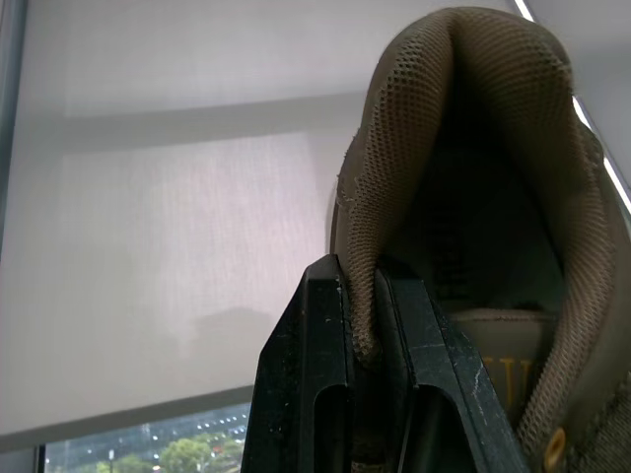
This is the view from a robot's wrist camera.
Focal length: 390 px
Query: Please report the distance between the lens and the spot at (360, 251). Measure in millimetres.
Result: 82
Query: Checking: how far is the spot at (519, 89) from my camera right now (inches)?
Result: 2.9
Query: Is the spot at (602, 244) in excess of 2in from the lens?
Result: Yes.
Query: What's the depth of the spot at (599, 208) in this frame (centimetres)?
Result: 8.0
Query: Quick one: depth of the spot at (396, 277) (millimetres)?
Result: 79
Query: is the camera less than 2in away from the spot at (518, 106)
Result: No.
